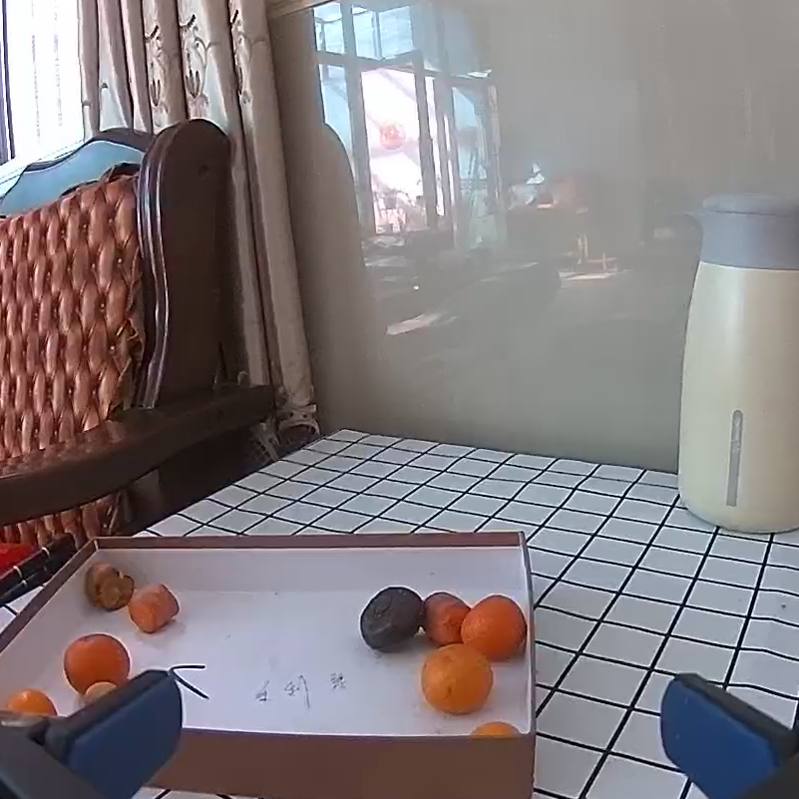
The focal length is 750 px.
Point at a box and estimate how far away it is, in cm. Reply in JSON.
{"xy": [289, 705], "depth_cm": 41.2}
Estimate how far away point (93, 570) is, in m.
0.512
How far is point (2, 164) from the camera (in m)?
1.337
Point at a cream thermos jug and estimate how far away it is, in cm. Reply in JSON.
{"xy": [760, 340], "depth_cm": 51.3}
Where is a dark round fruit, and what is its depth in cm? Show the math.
Location: (389, 619)
Endpoints: (366, 642), (415, 593)
Size in the image = √((415 - 366)² + (642 - 593)²) = 69 px
Physical size ≈ 4.3 cm
Distance from the camera = focal length × physical size / size in the image = 750 × 4.3 / 69 = 46.7 cm
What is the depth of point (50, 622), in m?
0.463
